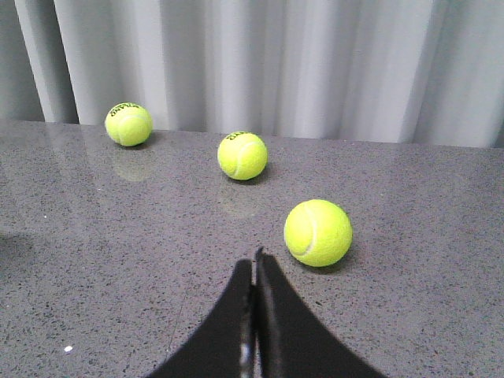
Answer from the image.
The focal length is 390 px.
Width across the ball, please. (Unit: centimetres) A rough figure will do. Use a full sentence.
In reality, the ball is 7 centimetres wide.
